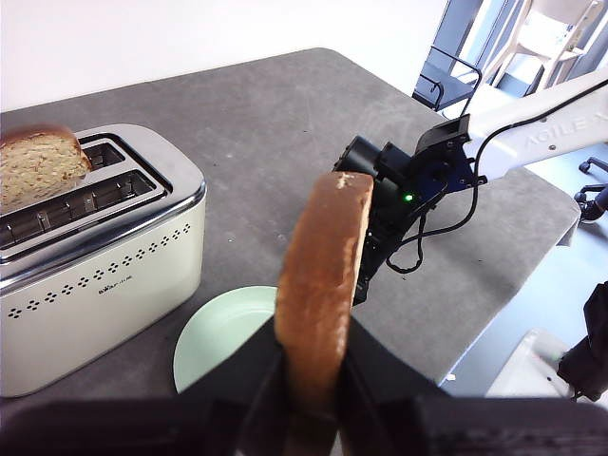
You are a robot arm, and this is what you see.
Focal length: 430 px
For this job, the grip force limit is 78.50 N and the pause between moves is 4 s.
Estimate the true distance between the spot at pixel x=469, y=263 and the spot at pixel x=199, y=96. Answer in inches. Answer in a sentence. As the crow flies, the spot at pixel x=469, y=263 to the spot at pixel x=199, y=96 is 24.4 in.
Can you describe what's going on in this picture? A gripper holds a slice of bread with a brown crust above a grey table, close to a pale green plate. A cream and silver toaster with another slice of bread sits on the left. A white robot arm with a black end reaches in from the right, and chairs can be seen beyond the table.
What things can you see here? I can see a toaster, two slices of bread, a pale green plate, a grey table, a white and black robot arm, dark gripper fingers and some chairs.
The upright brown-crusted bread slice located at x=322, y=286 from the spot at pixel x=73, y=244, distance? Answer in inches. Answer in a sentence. As the crow flies, the upright brown-crusted bread slice located at x=322, y=286 to the spot at pixel x=73, y=244 is 12.8 in.
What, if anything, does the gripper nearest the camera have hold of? A slice of bread
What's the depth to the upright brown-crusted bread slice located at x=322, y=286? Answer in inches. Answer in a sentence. The picture puts the upright brown-crusted bread slice located at x=322, y=286 at a depth of 3.6 in.
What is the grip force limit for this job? 78.50 N
